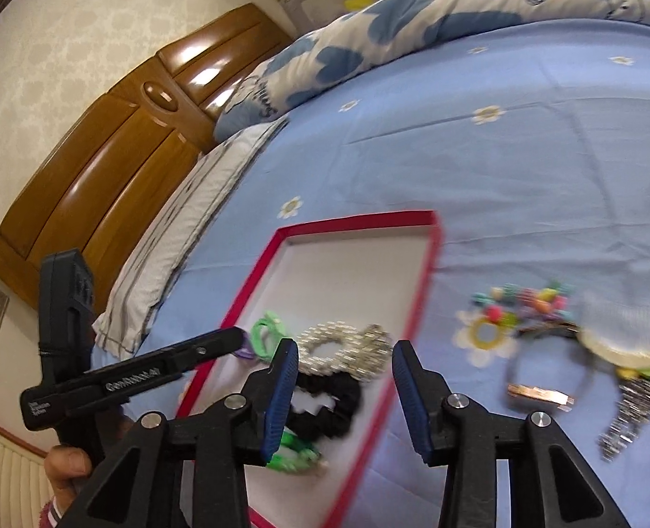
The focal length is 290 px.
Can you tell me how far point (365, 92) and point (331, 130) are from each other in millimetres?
153

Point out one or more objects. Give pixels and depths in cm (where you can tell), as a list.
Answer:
- dark bangle (539,383)
- striped pillow (188,226): 60.8 cm
- wooden headboard (113,146): 76.3 cm
- colourful bead bracelet (528,302)

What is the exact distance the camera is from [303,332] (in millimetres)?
249

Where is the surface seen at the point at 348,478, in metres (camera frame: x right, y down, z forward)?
(0.012, 0.127, 0.139)

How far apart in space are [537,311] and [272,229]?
36.5 centimetres

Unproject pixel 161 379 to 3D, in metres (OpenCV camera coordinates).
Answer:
(-0.092, 0.063, 0.133)

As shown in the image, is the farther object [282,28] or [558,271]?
[282,28]

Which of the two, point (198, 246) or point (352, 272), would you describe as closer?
point (352, 272)

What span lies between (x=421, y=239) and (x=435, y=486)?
0.677ft

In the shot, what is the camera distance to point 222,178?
673 millimetres

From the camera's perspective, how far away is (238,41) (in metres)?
1.094

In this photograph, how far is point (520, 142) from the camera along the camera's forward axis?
24.8 centimetres

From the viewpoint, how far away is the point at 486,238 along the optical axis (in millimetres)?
218

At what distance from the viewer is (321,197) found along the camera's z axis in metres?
0.406

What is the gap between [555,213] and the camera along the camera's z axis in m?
0.185

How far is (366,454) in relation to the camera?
0.153 m

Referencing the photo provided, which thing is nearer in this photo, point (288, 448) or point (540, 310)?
point (540, 310)

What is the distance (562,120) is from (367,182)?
0.271 m
